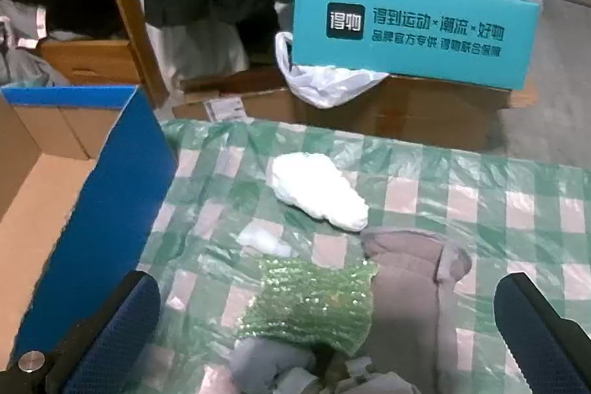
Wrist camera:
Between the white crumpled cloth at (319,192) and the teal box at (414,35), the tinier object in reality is the white crumpled cloth.
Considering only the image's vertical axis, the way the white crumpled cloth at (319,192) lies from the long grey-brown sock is up.
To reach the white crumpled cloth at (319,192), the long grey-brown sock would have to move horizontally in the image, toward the left.
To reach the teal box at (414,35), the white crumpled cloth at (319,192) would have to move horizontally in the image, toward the right.
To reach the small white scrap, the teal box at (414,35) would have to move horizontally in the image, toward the left.
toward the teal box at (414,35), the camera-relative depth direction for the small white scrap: farther
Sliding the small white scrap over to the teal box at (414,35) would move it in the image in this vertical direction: up.
